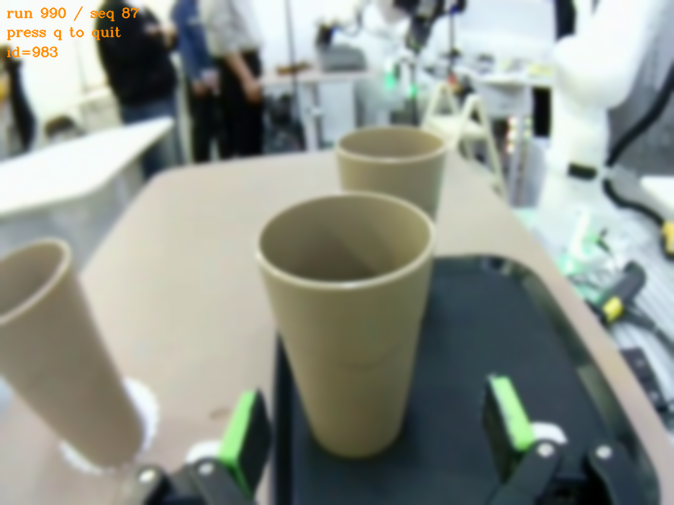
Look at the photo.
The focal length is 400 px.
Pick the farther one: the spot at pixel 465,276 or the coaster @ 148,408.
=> The spot at pixel 465,276
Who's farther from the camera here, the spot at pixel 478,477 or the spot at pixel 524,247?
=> The spot at pixel 524,247
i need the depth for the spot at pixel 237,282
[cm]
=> 43.0 cm
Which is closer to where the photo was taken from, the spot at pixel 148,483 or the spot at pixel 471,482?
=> The spot at pixel 148,483
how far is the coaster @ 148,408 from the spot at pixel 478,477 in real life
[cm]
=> 26.1 cm
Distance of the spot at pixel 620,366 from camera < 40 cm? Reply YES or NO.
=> YES
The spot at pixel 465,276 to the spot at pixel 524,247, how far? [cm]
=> 10.3 cm
